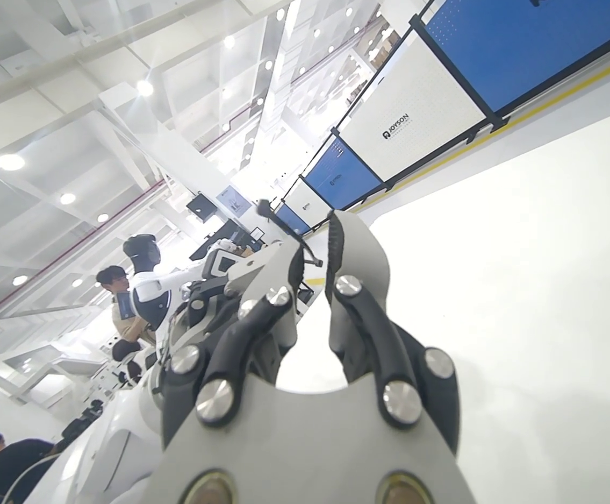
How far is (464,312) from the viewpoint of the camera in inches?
10.04

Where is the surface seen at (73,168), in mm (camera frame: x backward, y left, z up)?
(-5842, 5419, 2005)

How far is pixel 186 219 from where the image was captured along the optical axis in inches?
285.33

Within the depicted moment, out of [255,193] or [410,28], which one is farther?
[255,193]

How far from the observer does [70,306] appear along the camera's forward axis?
7135 mm

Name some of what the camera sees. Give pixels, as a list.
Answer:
- black zip tie [284, 229]

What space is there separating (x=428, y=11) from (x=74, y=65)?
653.9cm

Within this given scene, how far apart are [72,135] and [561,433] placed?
7789 mm

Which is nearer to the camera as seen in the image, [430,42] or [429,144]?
[430,42]

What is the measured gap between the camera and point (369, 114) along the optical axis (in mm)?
2559

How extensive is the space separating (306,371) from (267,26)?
8319mm

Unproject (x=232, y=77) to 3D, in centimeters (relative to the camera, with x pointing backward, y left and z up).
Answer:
(-637.7, 193.3, 481.7)

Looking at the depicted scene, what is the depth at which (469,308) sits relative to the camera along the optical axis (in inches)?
9.93

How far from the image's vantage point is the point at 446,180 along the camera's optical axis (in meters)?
1.995

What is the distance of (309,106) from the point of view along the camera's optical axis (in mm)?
6908

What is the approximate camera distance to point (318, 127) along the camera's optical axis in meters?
6.815

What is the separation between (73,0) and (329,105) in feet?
18.575

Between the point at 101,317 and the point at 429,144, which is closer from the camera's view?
the point at 429,144
